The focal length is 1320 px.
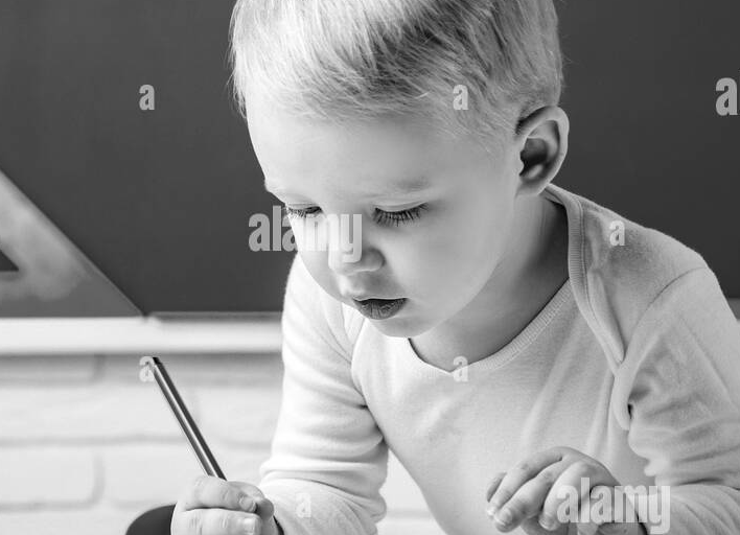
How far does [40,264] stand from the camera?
1.29m

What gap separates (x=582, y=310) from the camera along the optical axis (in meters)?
0.77

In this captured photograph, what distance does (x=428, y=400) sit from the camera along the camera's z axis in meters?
0.86

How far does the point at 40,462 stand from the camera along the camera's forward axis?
1.32m

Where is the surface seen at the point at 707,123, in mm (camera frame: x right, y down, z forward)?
(320, -136, 1276)

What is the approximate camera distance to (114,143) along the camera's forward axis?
1.31 metres

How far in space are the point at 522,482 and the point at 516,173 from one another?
0.60 feet

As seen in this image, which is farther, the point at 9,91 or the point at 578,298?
the point at 9,91

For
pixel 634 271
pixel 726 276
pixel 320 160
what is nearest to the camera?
pixel 320 160

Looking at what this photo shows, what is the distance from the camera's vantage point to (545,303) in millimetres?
839

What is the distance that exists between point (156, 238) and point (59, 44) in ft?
0.73

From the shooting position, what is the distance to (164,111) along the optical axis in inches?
51.3

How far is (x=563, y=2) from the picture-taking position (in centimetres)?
129

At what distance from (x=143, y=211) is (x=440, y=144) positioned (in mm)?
703

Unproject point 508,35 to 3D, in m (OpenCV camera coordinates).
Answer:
(0.07, -0.12, 0.68)

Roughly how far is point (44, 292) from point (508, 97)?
73 centimetres

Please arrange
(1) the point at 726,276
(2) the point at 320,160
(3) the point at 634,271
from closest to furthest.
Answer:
1. (2) the point at 320,160
2. (3) the point at 634,271
3. (1) the point at 726,276

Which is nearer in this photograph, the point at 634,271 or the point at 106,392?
the point at 634,271

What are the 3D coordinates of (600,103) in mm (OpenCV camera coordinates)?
(220, -156, 1280)

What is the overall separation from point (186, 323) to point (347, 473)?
47cm

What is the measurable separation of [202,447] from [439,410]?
0.21 m

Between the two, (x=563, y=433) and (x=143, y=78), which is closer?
(x=563, y=433)

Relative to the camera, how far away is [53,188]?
4.28 feet
